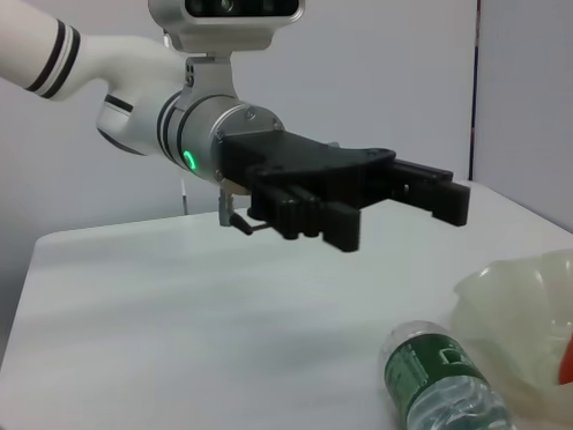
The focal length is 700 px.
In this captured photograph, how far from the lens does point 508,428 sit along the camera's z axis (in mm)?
394

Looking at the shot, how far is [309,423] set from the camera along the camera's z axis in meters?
0.49

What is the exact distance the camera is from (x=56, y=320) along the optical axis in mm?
653

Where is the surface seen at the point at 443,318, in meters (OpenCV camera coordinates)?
(0.139, 0.092, 0.623)

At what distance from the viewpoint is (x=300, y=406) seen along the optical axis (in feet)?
1.66

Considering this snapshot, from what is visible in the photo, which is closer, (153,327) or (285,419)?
(285,419)

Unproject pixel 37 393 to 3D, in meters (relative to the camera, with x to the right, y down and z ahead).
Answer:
(-0.193, 0.139, 0.540)

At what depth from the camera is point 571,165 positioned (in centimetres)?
78.5

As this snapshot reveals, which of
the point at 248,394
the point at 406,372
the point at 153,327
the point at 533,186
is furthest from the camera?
the point at 533,186

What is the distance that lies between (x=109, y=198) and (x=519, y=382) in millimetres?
608

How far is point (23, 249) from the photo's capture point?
2.928 ft

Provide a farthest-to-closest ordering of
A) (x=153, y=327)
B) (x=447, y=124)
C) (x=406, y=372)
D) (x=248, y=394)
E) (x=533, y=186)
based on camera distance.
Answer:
1. (x=447, y=124)
2. (x=533, y=186)
3. (x=153, y=327)
4. (x=248, y=394)
5. (x=406, y=372)

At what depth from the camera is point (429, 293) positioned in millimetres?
672

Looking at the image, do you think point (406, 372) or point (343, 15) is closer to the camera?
point (406, 372)

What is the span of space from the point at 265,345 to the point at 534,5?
1.676ft

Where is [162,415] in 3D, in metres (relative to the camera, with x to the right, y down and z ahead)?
(-0.090, 0.146, 0.504)

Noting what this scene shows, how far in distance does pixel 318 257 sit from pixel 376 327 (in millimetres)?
169

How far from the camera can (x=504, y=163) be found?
3.019ft

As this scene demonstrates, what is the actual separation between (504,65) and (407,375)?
0.56 metres

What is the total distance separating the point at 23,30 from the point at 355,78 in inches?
20.18

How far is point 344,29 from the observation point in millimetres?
907

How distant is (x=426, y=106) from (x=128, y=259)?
1.485ft

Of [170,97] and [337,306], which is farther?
[337,306]
